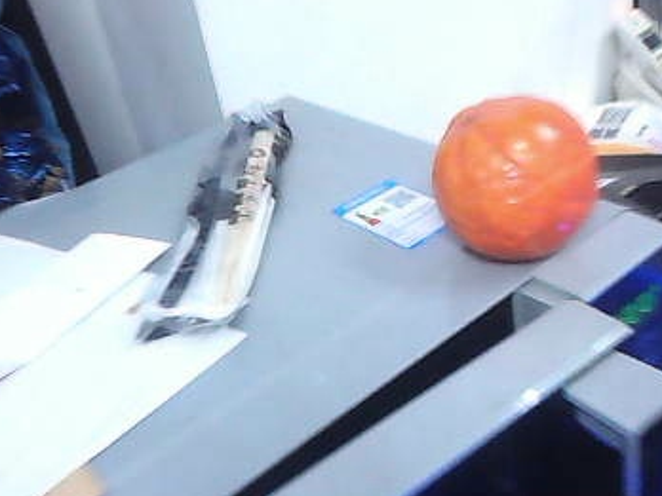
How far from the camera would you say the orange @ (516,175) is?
36.3 centimeters
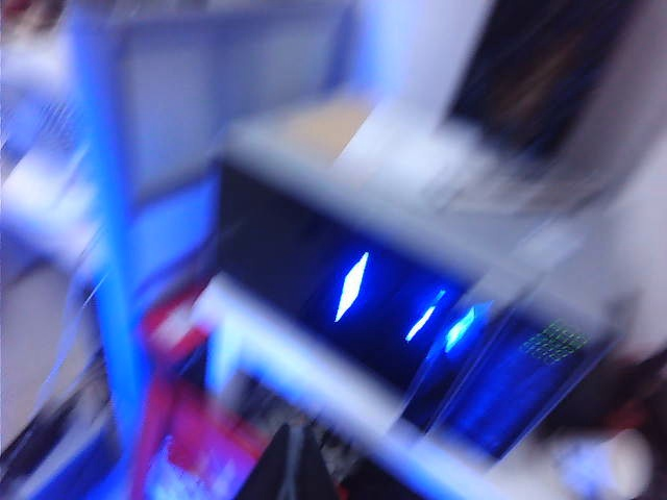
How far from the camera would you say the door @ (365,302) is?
56.8 centimeters
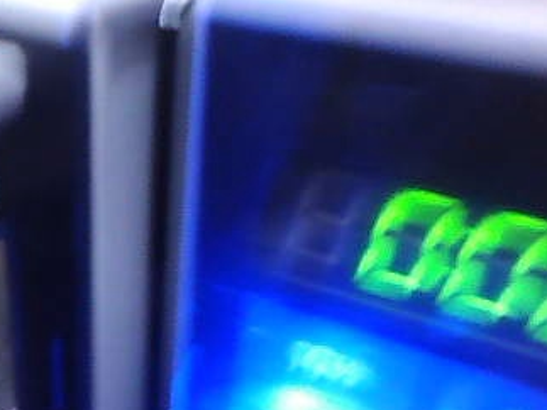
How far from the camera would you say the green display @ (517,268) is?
9.8 centimeters
